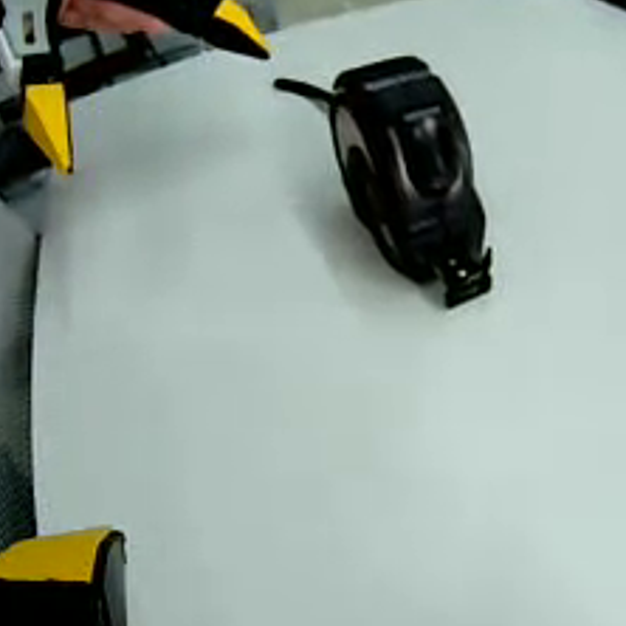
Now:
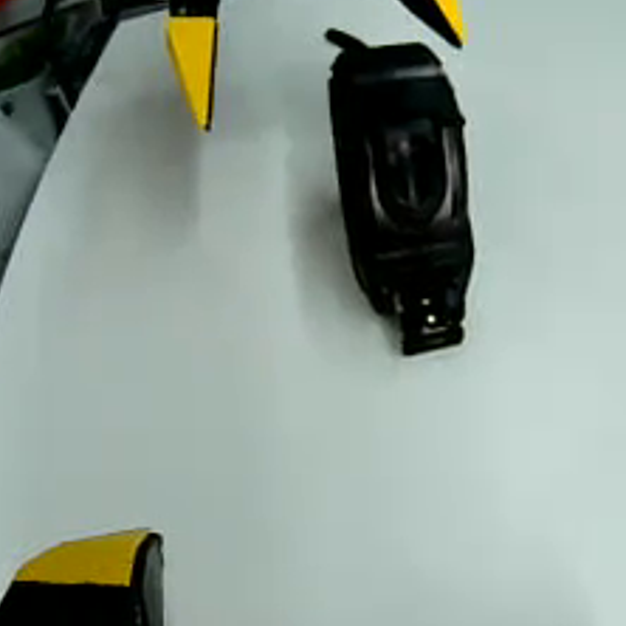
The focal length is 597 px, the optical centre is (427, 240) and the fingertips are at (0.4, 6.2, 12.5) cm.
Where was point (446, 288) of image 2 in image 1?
[467, 249]
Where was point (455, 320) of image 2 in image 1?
[484, 270]
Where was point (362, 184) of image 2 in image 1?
[390, 167]
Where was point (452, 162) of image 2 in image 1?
[459, 140]
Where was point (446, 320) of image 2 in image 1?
[476, 271]
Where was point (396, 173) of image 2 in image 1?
[423, 149]
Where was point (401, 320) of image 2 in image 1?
[441, 277]
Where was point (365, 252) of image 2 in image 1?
[398, 228]
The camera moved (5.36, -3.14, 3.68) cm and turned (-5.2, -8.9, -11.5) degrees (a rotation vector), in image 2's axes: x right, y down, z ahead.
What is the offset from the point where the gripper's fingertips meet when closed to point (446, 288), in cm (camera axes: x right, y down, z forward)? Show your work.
In image 1: (467, 249)
Lens distortion: small
With the camera's turn undone = (467, 249) rotated by (5.2, 8.9, 11.5) degrees = (564, 212)
Disparity in x = 564 - 446 = 118 px
Pixels from centre = 564 - 427 = 137 px
Depth = (focal length * move right - pixels from centre * move ahead) / disparity = (597 * 5.36 - 137 * 3.68) / 118 = (3199.92 - 504.16) / 118 = 2695.76 / 118 = 22.8 cm
Right of the camera = (x - centre x) * depth / focal length = (446 - 427) * 22.8 / 597 = 0.7 cm
Down from the camera = (y - centre y) * depth / focal length = (288 - 240) * 22.8 / 597 = 1.8 cm
Offset = (right, down, depth) - fingertips = (0.7, 1.8, 22.8) - (0.4, 6.2, 12.5) = (0.3, -4.4, 10.3) cm
Between the fingers? no
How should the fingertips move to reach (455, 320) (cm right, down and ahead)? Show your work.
In image 1: (484, 270)
Lens distortion: small
With the camera's turn undone = (484, 270) rotated by (5.2, 8.9, 11.5) degrees = (577, 237)
Disparity in x = 577 - 455 = 122 px
Pixels from centre = 577 - 427 = 150 px
Depth = (focal length * move right - pixels from centre * move ahead) / disparity = (597 * 5.36 - 150 * 3.68) / 122 = (3199.92 - 552) / 122 = 2647.92 / 122 = 21.7 cm
Right of the camera = (x - centre x) * depth / focal length = (455 - 427) * 21.7 / 597 = 1.0 cm
Down from the camera = (y - centre y) * depth / focal length = (320 - 240) * 21.7 / 597 = 2.9 cm
Offset = (right, down, depth) - fingertips = (1.0, 2.9, 21.7) - (0.4, 6.2, 12.5) = (0.6, -3.3, 9.2) cm
Between the fingers? no
